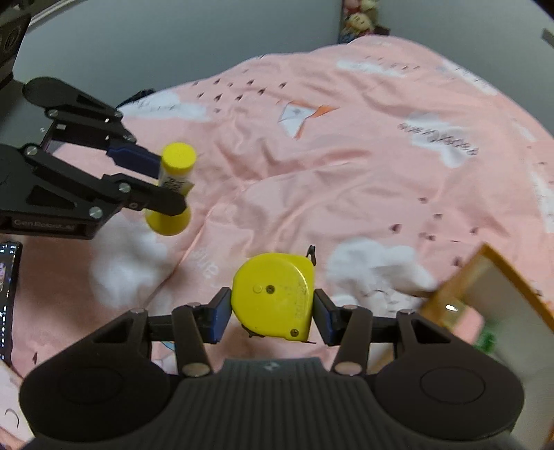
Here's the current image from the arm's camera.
the yellow tape measure real width = 4.2 cm
the yellow tape measure z-depth = 12.8 cm
